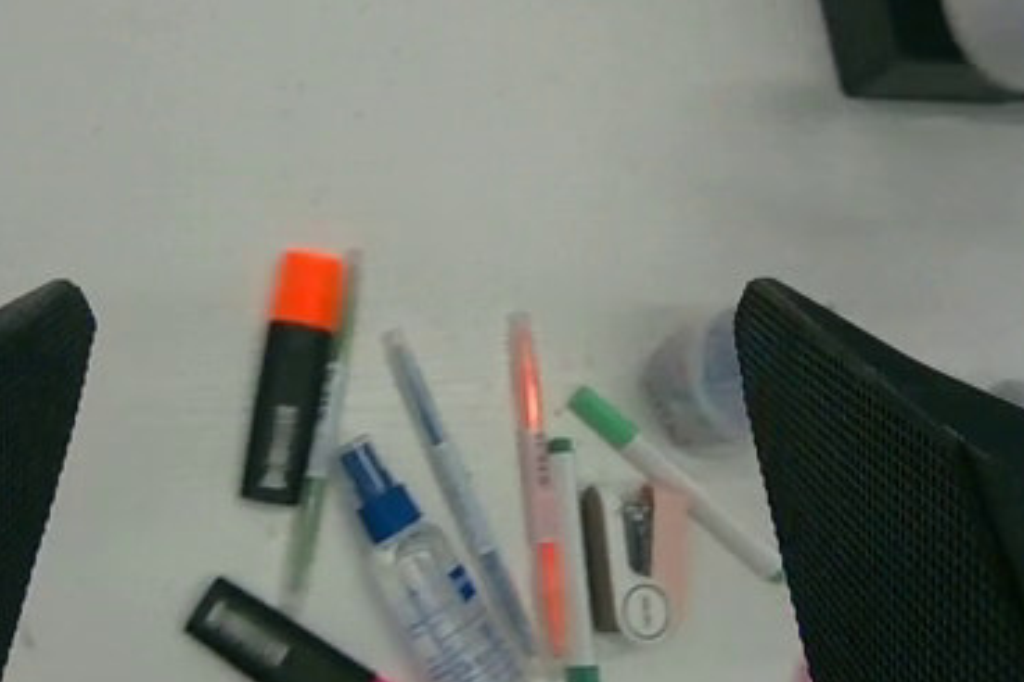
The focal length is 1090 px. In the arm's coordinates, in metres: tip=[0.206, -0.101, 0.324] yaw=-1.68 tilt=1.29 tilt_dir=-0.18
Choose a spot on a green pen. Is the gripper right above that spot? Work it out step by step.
Green pen: pixel (310, 516)
Spot straight below the gripper: (245, 578)
Offset right in the image ~ 0.024 m
Offset up in the image ~ 0.024 m
Image right, in the arm's axes = (cos(yaw), sin(yaw)) = (cos(-1.68), sin(-1.68)) = (-0.109, -0.994)
Image up, in the arm's axes = (-sin(yaw), cos(yaw)) = (0.994, -0.109)
Move = offset right * image right + offset up * image up = 0.024 * (-0.109, -0.994) + 0.024 * (0.994, -0.109) = (0.021, -0.026) m
Goal = tip + move = (0.206, -0.101) + (0.021, -0.026) = (0.227, -0.127) m
Length of the move = sqrt(0.021**2 + (-0.026)**2) = 0.033 m
Lined up (within 0.02 m)? 0.033 >= 0.02, so no
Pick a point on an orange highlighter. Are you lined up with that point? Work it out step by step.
Orange highlighter: pixel (527, 377)
Spot straight below the gripper: (245, 578)
Offset right in the image ~ 0.115 m
Offset up in the image ~ 0.086 m
Image right, in the arm's axes = (cos(yaw), sin(yaw)) = (cos(-1.68), sin(-1.68)) = (-0.109, -0.994)
Image up, in the arm's axes = (-sin(yaw), cos(yaw)) = (0.994, -0.109)
Move = offset right * image right + offset up * image up = 0.115 * (-0.109, -0.994) + 0.086 * (0.994, -0.109) = (0.073, -0.124) m
Goal = tip + move = (0.206, -0.101) + (0.073, -0.124) = (0.279, -0.225) m
Length of the move = sqrt(0.073**2 + (-0.124)**2) = 0.144 m
Lined up (within 0.02 m)? 0.144 >= 0.02, so no
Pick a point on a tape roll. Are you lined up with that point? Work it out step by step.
Tape roll: pixel (1019, 34)
Spot straight below the gripper: (245, 578)
Offset right in the image ~ 0.265 m
Offset up in the image ~ 0.186 m
Image right, in the arm's axes = (cos(yaw), sin(yaw)) = (cos(-1.68), sin(-1.68)) = (-0.109, -0.994)
Image up, in the arm's axes = (-sin(yaw), cos(yaw)) = (0.994, -0.109)
Move = offset right * image right + offset up * image up = 0.265 * (-0.109, -0.994) + 0.186 * (0.994, -0.109) = (0.156, -0.284) m
Goal = tip + move = (0.206, -0.101) + (0.156, -0.284) = (0.362, -0.385) m
Length of the move = sqrt(0.156**2 + (-0.284)**2) = 0.324 m
Lined up (within 0.02 m)? 0.324 >= 0.02, so no
